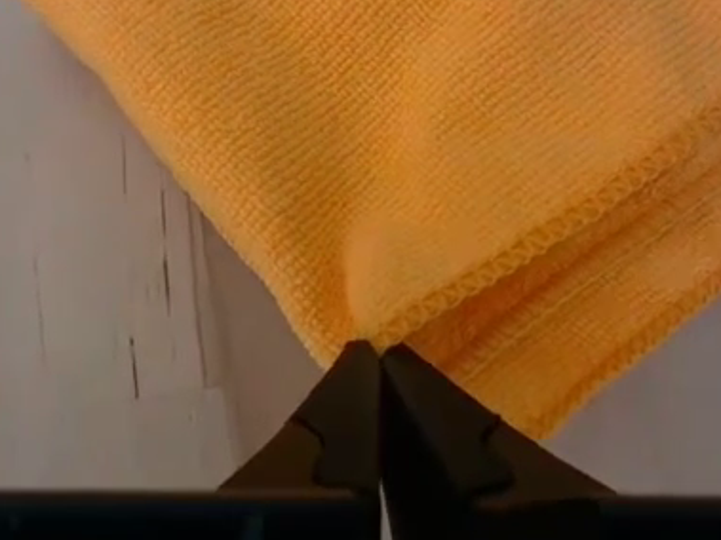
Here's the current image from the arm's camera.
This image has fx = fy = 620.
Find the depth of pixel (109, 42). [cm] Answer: 12.6
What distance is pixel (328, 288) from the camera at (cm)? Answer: 11.9
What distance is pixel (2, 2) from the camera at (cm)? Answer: 15.1
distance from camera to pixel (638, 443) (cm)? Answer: 13.3
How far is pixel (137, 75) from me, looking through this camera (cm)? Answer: 12.5
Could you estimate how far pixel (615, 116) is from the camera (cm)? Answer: 12.1
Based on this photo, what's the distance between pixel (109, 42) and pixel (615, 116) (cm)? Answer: 10.3
